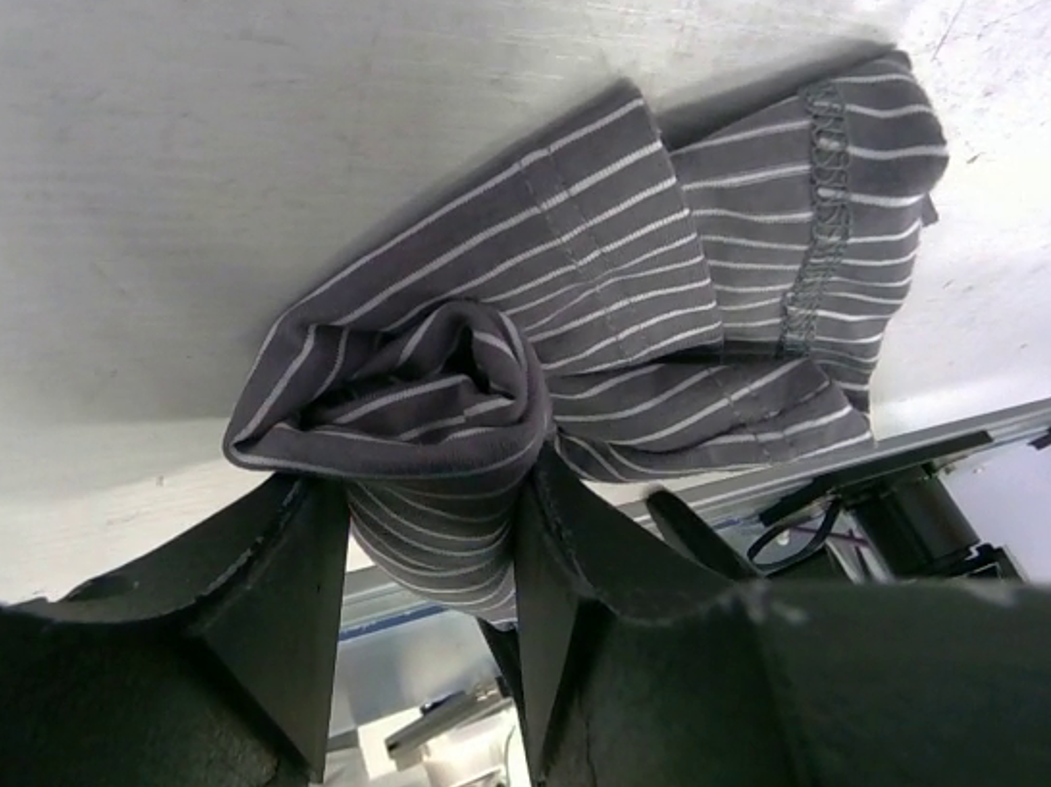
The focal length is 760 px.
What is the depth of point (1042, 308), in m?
0.287
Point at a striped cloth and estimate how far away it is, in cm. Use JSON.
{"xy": [641, 306], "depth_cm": 12.5}
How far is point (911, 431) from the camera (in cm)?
43.3
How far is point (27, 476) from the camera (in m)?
0.132
